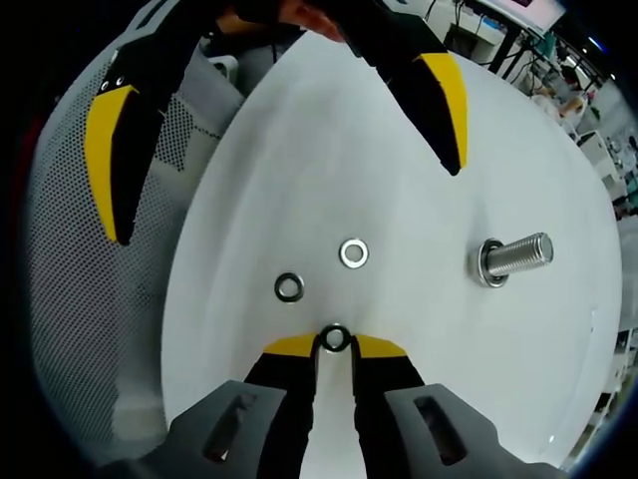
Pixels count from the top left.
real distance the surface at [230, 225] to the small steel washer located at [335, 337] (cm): 10.3
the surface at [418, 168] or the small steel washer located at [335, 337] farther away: surface at [418, 168]
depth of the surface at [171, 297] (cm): 12.7
